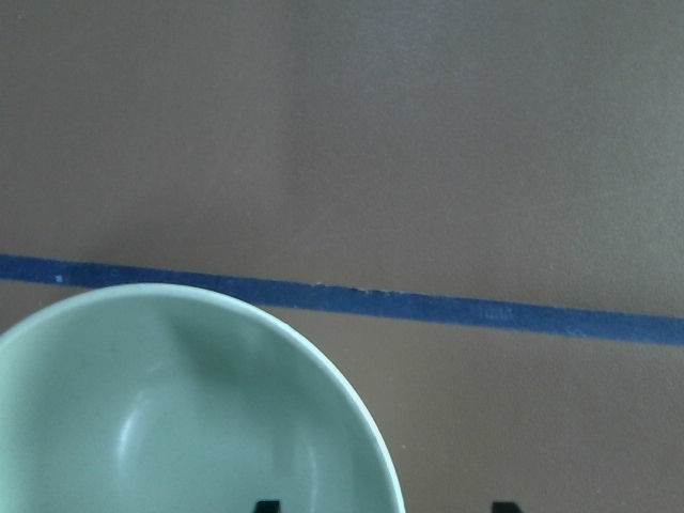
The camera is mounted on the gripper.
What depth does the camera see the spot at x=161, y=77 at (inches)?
Roughly 7.6 in.
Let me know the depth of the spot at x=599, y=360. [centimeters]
17.7 cm.
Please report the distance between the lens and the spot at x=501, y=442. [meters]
The depth is 0.178 m.
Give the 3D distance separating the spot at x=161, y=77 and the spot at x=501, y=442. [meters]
I'd say 0.188 m.
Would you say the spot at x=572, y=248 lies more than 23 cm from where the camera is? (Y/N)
N
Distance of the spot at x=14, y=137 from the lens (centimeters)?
Roughly 19.5 cm.
